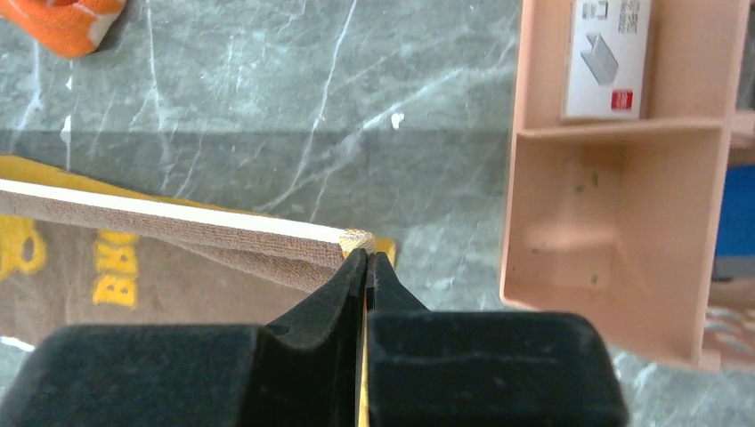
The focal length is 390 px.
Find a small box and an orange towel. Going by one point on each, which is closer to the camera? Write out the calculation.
Small box: at (609, 27), depth: about 16.8 cm
Orange towel: at (69, 24), depth: about 25.3 cm
Depths: 16.8 < 25.3
Answer: small box
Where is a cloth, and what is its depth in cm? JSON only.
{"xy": [101, 267], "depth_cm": 29.4}
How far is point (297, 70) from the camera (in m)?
0.248
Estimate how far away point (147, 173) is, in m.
0.282
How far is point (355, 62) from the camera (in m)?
0.239
